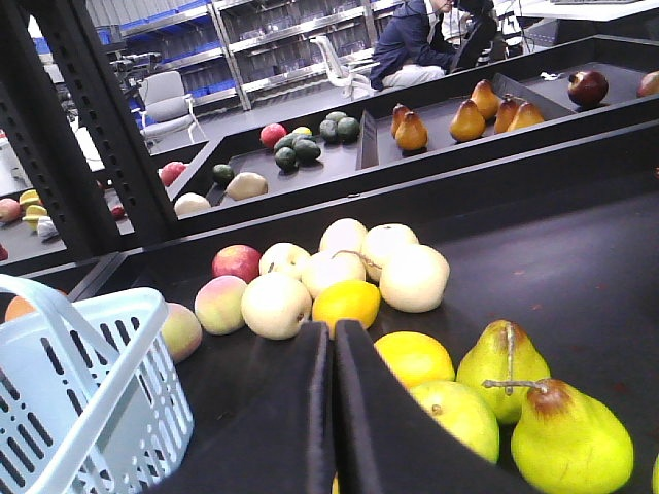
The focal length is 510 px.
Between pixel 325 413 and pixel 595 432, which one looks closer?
pixel 325 413

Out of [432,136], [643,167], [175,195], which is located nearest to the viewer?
[643,167]

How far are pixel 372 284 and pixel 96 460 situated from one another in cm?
34.9

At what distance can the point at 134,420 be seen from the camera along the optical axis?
0.413 metres

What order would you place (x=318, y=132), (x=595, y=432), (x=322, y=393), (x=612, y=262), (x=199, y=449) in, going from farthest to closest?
1. (x=318, y=132)
2. (x=612, y=262)
3. (x=199, y=449)
4. (x=595, y=432)
5. (x=322, y=393)

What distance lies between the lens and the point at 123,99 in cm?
86.0

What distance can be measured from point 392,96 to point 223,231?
89.3 cm

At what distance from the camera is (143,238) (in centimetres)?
88.9

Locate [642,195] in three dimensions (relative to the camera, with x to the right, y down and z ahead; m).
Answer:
(0.444, -0.051, 0.724)

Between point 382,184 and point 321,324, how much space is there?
0.821 metres

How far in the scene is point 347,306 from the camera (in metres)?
0.577

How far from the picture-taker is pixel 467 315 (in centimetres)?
58.1

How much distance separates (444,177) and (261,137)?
0.915 m

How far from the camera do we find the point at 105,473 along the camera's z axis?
0.375 m

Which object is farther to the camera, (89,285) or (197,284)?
(197,284)

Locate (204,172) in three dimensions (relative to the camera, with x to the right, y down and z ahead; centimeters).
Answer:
(-31.6, -15.2, 132.1)

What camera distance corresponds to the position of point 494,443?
36.3 cm

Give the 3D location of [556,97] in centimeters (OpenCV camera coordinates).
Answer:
(57.3, -33.4, 127.9)

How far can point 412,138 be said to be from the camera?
115.5cm

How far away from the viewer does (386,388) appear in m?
0.087

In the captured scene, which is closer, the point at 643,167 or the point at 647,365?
the point at 647,365

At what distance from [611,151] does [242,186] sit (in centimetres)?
68.8

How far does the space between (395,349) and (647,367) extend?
0.709 feet
